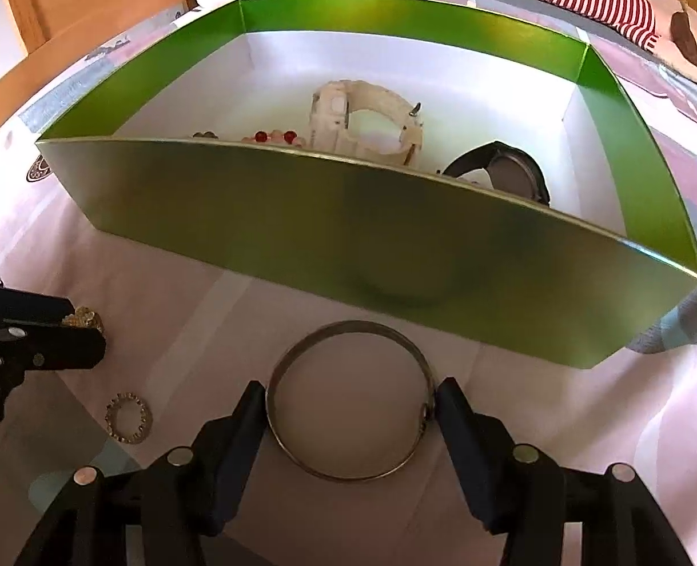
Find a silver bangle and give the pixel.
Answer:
(352,399)

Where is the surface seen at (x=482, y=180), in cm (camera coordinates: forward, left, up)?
(17.5, -7.2, 5.6)

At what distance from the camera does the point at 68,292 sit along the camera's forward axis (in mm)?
149

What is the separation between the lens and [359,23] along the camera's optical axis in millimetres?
208

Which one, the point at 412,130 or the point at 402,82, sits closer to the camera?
the point at 412,130

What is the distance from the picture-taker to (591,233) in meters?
0.067

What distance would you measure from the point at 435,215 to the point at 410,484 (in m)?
0.086

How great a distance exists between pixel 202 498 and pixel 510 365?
0.373 ft

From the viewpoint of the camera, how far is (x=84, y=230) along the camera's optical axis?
173mm

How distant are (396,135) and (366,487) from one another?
185 mm

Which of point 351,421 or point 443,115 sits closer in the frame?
point 351,421

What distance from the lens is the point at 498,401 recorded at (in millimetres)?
115

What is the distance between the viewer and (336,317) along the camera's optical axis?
0.137m

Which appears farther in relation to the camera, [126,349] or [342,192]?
[126,349]

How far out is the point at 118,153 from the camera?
101 millimetres

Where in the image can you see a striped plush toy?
[589,0]

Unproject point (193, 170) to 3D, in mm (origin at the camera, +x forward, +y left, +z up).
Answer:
(98, 48, 35)

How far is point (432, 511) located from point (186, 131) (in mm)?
261

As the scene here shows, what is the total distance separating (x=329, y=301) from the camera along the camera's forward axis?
141 millimetres
